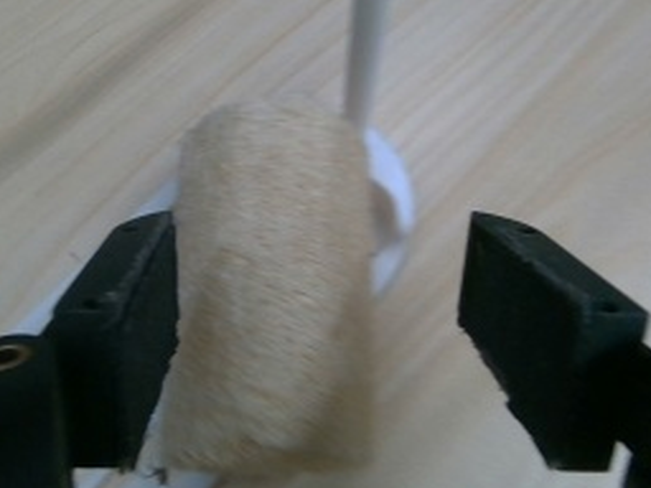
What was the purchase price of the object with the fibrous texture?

The photo cannot show its price.

Depth of the spot at pixel (306, 435) from the viewer? No need to be exact.

12cm.

Between the spot at pixel (250, 67) and the fuzzy beige cloth at (273, 296), which is nearer the lens?

The fuzzy beige cloth at (273, 296).

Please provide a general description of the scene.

A tan object with a rough, fibrous surface lies between the two jaws of a gripper, above a surface with a light wood grain. Behind it, part of a white item with a rounded edge and a thin pale upright rod are visible. The image is somewhat blurred.

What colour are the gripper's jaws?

The gripper's jaws are black.

